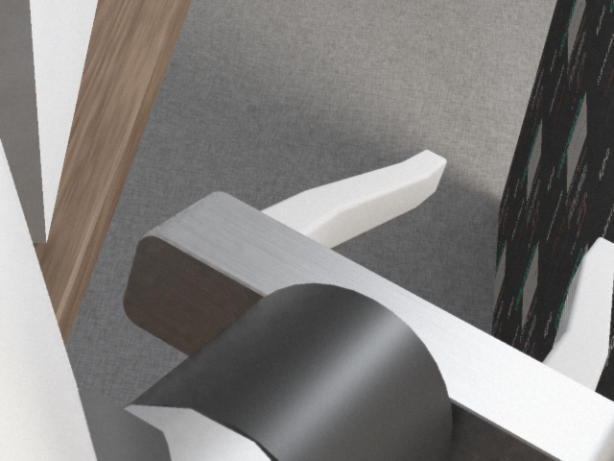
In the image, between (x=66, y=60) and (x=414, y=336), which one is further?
(x=66, y=60)

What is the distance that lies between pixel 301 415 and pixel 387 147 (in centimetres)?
141.7

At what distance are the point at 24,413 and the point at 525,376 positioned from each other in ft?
0.578

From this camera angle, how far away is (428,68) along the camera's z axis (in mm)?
1815

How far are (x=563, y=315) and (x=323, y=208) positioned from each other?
3.40 inches

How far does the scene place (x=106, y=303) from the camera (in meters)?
1.458

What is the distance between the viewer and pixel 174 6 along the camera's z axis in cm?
76.0

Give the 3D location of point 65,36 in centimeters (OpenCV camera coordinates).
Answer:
(-11.7, -9.4, 63.0)

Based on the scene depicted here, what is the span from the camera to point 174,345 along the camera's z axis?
0.371 meters

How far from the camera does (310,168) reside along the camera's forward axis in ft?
5.404

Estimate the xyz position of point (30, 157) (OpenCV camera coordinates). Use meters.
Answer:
(-0.123, -0.032, 0.578)

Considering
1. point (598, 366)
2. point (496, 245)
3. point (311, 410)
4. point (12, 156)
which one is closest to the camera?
point (311, 410)

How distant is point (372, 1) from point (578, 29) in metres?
0.731

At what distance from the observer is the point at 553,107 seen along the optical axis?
4.250 ft

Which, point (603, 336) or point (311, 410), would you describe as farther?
point (603, 336)

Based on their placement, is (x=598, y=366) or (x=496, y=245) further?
(x=496, y=245)

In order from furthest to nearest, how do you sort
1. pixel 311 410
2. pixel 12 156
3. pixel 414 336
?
pixel 12 156
pixel 414 336
pixel 311 410

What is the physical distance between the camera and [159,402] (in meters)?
0.282

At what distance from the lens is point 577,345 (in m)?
0.388

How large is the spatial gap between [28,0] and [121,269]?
0.993 meters

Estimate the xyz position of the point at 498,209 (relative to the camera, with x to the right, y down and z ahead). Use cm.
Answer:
(24.0, -2.6, 162.7)

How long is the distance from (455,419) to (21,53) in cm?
28.2

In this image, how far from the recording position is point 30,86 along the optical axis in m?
0.550
